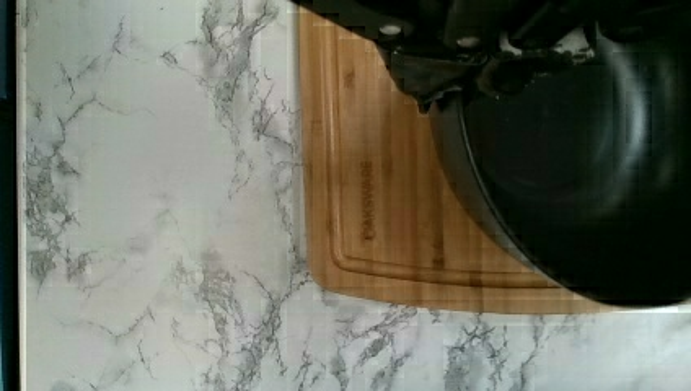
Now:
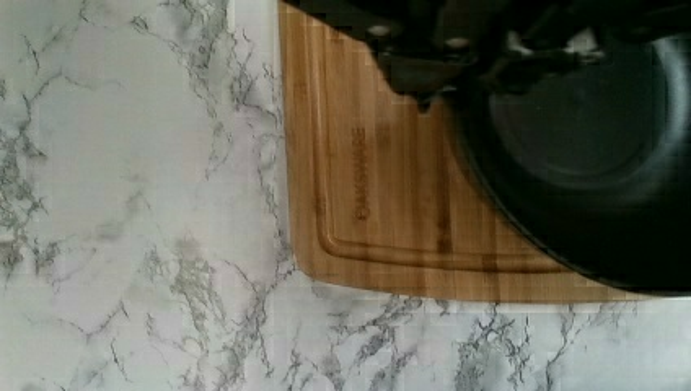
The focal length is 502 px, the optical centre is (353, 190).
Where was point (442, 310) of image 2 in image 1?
[434, 318]
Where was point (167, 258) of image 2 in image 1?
[192, 268]
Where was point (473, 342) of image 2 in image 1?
[460, 346]
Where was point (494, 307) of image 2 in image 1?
[478, 316]
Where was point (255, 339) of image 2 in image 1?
[270, 342]
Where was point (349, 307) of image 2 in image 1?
[354, 314]
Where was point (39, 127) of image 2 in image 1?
[73, 147]
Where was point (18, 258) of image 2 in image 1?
[51, 266]
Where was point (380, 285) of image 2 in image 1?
[384, 298]
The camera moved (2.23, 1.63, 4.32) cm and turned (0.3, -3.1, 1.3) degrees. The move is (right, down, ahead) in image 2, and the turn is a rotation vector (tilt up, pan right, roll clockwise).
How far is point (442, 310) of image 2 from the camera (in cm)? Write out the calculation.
Match in image 1: (434, 318)
Lens distortion: small
With the camera's turn undone = (434, 318) rotated by (-0.3, 3.1, -1.3) degrees = (465, 320)
Shift in x = 465 - 442 = 23 px
Pixels from centre = 465 - 353 = 112 px
Depth = (focal length × move right - pixels from centre × move ahead) / shift = (502 × 2.23 - 112 × 4.32) / 23 = (1119.46 - 483.84) / 23 = 635.62 / 23 = 27.6 cm
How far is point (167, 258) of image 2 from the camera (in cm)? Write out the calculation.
Match in image 1: (192, 268)
Lens distortion: small
With the camera's turn undone = (192, 268) rotated by (-0.3, 3.1, -1.3) degrees = (223, 273)
Shift in x = 223 - 167 = 56 px
Pixels from centre = 223 - 353 = -130 px
Depth = (focal length × move right - pixels from centre × move ahead) / shift = (502 × 2.23 - (-130) × 4.32) / 56 = (1119.46 - (-561.6)) / 56 = 1681.06 / 56 = 30.0 cm
